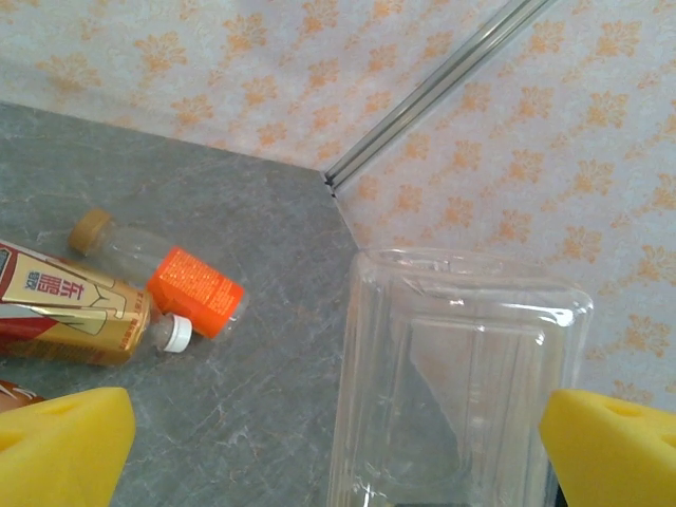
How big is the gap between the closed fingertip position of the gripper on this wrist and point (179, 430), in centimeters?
30.3

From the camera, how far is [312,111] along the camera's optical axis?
25.39 inches

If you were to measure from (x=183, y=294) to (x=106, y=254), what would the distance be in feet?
0.235

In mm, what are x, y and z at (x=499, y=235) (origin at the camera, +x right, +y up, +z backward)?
(262, 31, -652)

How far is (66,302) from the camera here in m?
0.273

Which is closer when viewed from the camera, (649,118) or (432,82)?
(649,118)

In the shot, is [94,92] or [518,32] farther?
[518,32]

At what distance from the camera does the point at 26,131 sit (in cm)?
39.3

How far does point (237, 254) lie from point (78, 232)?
0.625 ft

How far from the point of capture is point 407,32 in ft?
1.905

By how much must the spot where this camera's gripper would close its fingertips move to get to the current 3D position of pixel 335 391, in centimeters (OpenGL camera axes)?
(0.2, -12.9, -40.4)

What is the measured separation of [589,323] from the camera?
57.4 centimetres

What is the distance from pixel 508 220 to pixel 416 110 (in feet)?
0.802

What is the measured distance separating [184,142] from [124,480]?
403mm

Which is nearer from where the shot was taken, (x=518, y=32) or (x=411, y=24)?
(x=411, y=24)

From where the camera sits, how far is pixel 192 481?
0.331 meters

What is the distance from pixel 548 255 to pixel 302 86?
433mm

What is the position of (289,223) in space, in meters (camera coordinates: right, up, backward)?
(-0.064, 0.046, -0.617)

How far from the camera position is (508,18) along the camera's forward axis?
0.620m

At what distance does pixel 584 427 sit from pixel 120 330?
0.296m

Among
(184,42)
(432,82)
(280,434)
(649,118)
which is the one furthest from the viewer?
(432,82)

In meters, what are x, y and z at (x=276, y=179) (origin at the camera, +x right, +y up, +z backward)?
(-0.089, 0.119, -0.657)

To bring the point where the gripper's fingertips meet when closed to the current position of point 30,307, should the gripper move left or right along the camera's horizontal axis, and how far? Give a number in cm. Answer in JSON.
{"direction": "left", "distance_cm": 19.1}

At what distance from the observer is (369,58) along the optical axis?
595 mm

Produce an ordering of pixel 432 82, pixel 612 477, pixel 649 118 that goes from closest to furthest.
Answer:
pixel 612 477, pixel 649 118, pixel 432 82

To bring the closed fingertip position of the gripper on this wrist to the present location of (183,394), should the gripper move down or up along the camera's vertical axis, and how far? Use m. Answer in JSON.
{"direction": "down", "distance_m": 0.088}

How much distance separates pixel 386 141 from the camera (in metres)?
0.756
